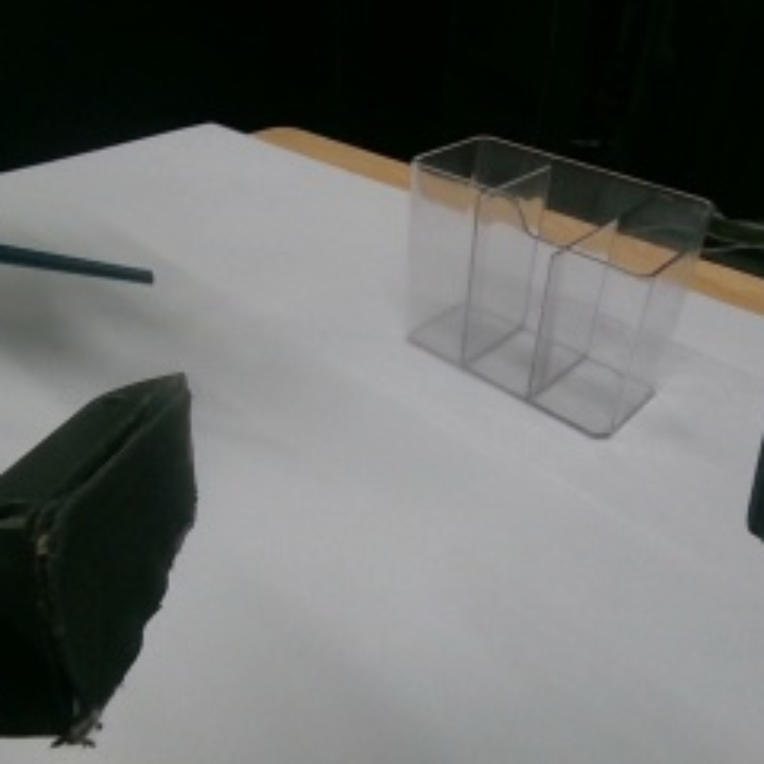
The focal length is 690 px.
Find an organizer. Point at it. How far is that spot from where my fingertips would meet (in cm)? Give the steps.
Where the fingertips would meet: at (457, 421), depth ≈ 11.2 cm
Organizer: at (504, 208), depth ≈ 30.3 cm
Forward = object depth - fingertip depth = 30.3 - 11.2 = 19.1 cm
Right of the fingertips ≈ 3.6 cm
Down from the fingertips ≈ -8.2 cm
Total distance = √(forward² + right² + down²) = √(19.1² + 3.6² + (-8.2)²) = 21.1 cm
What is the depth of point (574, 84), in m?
1.588
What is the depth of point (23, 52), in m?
1.039
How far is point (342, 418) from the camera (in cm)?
32.9
